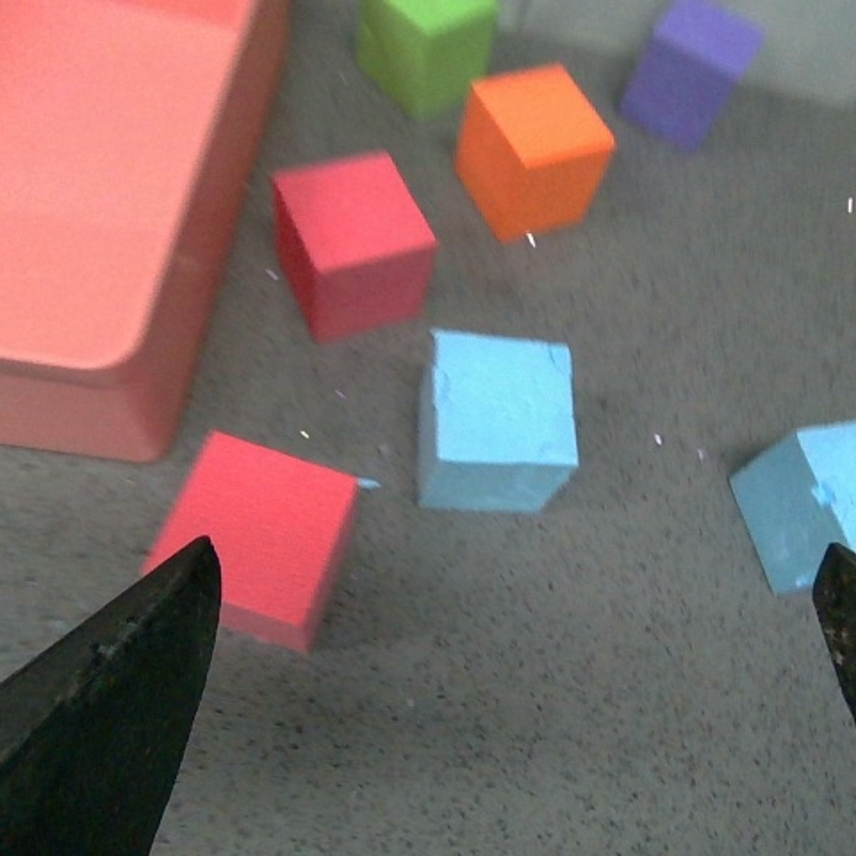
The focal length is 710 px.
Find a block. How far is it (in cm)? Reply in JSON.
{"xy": [846, 482], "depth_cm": 31.1}
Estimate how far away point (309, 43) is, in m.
0.482
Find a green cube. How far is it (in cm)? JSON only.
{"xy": [421, 49], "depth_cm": 42.0}
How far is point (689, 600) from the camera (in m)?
0.341
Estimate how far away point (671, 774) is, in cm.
30.5
